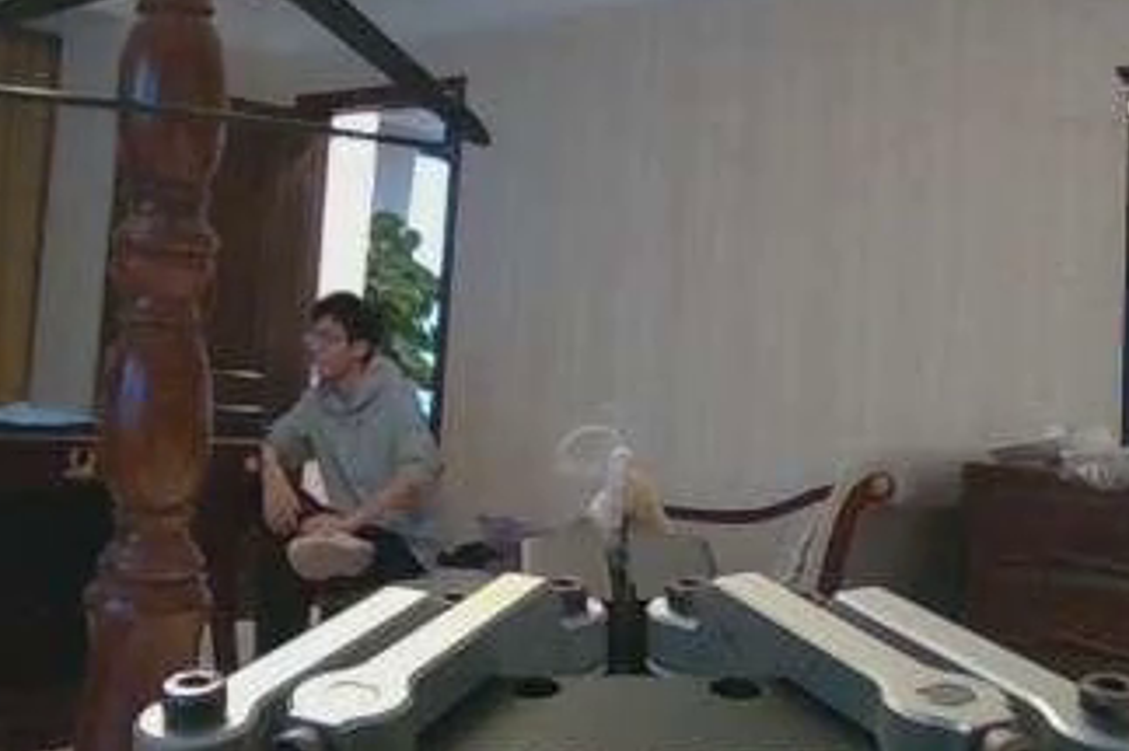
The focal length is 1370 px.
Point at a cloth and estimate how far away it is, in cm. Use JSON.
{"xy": [361, 434], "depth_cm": 405.5}
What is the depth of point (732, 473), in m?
4.15
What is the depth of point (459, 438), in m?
4.86
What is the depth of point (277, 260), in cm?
547.6
